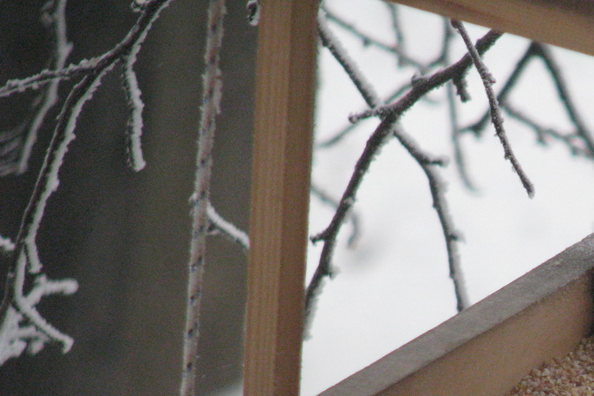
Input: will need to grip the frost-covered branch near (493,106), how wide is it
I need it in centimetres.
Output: 0.5 centimetres, roughly.
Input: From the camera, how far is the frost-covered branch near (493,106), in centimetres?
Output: 130.4 centimetres, roughly.
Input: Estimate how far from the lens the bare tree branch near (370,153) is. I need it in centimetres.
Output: The camera is 129.6 centimetres from the bare tree branch near (370,153).
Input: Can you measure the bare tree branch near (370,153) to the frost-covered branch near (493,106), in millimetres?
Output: Approximately 74 millimetres.
